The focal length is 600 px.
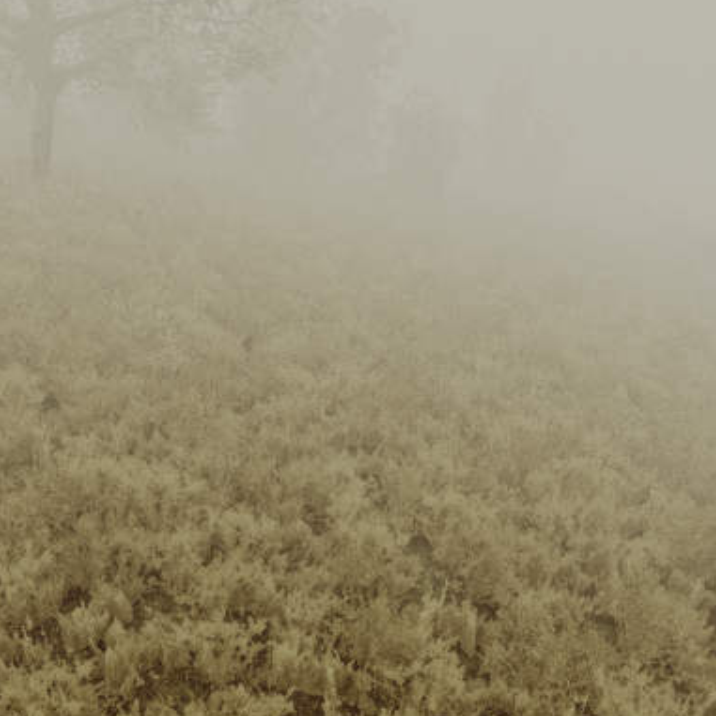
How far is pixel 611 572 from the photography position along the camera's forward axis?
193 inches

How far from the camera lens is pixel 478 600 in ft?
15.7

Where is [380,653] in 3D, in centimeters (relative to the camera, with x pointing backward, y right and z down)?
(-392, 16, 203)

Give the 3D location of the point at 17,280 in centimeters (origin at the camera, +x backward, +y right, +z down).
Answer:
(-839, -457, -99)

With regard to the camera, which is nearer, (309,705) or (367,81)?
(309,705)

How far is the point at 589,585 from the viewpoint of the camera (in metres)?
5.11

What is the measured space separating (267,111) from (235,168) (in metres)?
2.78

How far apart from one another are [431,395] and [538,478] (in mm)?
2038

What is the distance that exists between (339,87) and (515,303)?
17.6 meters

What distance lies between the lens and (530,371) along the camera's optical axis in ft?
28.1

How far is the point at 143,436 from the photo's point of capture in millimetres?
6267

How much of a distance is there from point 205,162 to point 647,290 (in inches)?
602

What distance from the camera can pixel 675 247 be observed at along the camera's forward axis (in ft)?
86.8

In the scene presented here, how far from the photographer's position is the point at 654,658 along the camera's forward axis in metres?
4.56

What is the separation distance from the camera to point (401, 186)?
994 inches

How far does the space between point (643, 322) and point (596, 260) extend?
6811mm

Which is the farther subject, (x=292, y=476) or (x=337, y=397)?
(x=337, y=397)

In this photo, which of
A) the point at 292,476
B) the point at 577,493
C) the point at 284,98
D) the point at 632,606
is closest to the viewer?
the point at 632,606

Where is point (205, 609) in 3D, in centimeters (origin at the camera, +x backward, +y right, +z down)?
(-399, -104, 174)

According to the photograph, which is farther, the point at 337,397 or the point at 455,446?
the point at 337,397

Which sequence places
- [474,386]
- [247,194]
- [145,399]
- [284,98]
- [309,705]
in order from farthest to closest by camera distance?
[284,98] > [247,194] > [474,386] > [145,399] > [309,705]

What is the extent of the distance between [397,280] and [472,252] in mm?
3887
